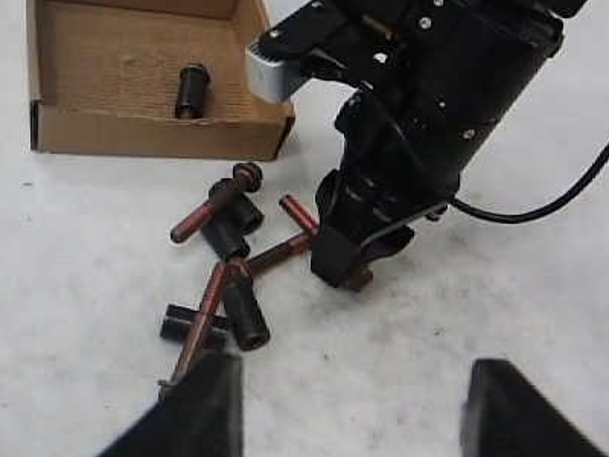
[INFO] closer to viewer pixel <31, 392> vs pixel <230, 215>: Pixel <31, 392>
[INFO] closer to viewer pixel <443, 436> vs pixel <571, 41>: Pixel <443, 436>
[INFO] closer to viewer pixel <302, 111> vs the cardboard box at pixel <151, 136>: The cardboard box at pixel <151, 136>
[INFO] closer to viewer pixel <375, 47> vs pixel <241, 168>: Pixel <375, 47>
